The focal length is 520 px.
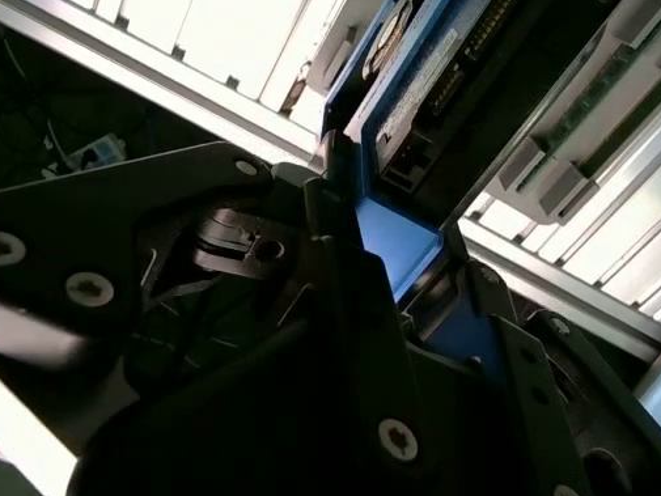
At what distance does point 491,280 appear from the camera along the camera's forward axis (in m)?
0.126

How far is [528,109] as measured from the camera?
0.379 feet

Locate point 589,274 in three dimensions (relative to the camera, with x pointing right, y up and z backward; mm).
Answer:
(204, -20, -404)

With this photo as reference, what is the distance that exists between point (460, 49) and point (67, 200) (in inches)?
3.45

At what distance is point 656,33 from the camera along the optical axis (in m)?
0.277

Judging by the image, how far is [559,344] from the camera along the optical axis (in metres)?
0.116

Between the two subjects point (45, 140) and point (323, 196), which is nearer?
point (323, 196)

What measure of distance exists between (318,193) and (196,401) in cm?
6.1

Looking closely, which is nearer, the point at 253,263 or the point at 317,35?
the point at 253,263

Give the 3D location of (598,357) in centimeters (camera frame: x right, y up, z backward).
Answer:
(6.0, -2.5, -11.6)

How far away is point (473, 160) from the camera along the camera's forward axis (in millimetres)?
124

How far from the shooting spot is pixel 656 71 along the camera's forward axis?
309 mm

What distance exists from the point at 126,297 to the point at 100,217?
17mm

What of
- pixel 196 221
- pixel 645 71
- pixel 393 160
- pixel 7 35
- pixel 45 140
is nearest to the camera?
pixel 196 221

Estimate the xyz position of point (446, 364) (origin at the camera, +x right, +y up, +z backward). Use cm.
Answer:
(2.1, -2.1, -9.3)

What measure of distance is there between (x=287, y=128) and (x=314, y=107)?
0.025 metres

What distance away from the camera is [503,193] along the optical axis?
362 millimetres

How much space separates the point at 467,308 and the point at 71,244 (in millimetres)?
80

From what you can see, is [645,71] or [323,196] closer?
[323,196]

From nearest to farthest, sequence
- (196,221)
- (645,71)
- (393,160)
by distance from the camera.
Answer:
(196,221) < (393,160) < (645,71)

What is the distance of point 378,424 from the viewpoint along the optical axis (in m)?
0.067

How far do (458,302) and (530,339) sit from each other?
0.020 m

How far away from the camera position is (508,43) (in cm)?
11.1
